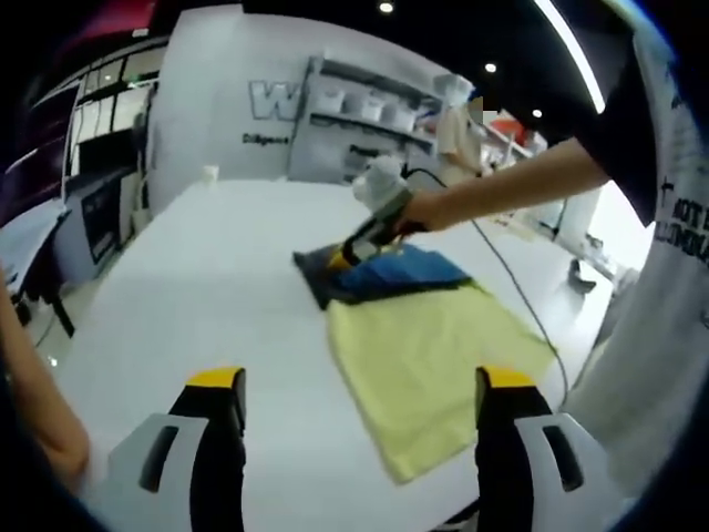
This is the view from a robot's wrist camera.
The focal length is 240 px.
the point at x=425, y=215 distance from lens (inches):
12.3
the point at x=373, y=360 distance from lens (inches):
9.8
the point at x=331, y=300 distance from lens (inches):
12.7
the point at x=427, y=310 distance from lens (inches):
13.3
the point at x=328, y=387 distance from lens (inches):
8.4
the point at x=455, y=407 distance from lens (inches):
8.0
